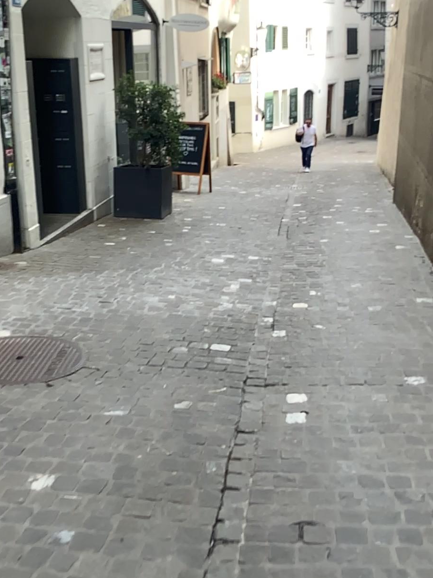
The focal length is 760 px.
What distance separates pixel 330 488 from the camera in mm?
2846

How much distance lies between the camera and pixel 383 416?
3414 mm

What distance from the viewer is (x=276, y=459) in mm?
3070

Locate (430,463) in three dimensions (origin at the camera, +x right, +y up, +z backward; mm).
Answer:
(824, -668, -2990)

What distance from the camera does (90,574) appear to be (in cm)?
236

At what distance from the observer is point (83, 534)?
2549 millimetres

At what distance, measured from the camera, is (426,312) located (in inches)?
191

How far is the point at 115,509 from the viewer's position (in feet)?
8.86

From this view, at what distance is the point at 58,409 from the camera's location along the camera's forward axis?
3.50m

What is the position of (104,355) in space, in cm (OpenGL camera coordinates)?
(-61, -36, -419)

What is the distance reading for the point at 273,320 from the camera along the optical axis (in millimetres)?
4794

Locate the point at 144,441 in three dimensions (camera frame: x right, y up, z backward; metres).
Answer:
(-0.30, -0.63, -3.20)
